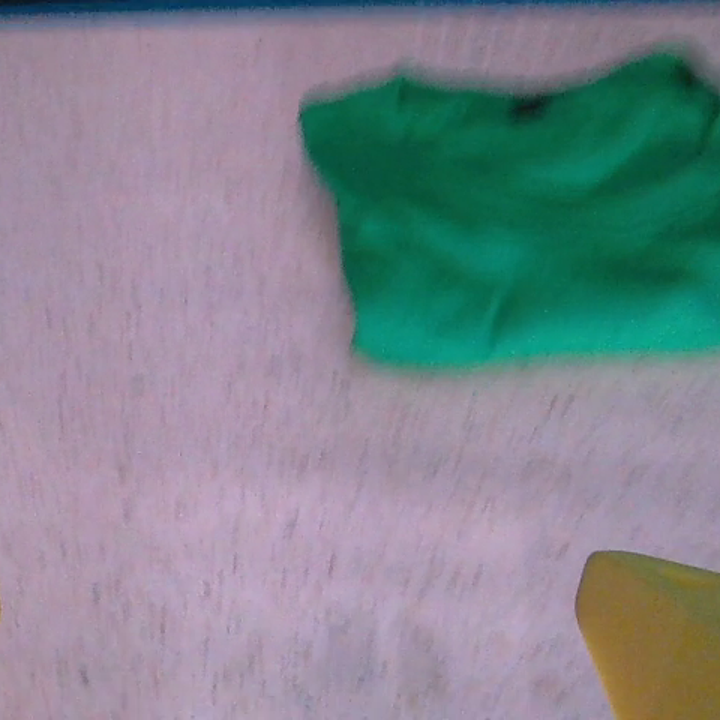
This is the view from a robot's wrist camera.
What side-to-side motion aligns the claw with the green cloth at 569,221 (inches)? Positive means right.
5.0

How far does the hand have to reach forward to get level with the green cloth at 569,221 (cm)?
19.0

